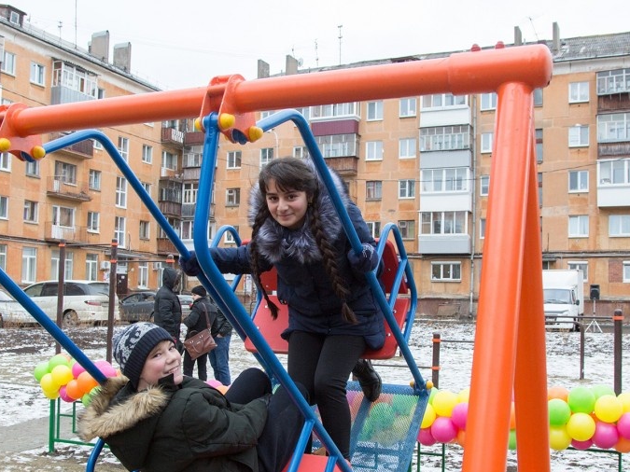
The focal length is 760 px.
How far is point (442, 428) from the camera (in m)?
4.746
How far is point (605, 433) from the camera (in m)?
4.316
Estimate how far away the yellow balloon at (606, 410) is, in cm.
432.0
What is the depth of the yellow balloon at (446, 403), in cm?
481.2
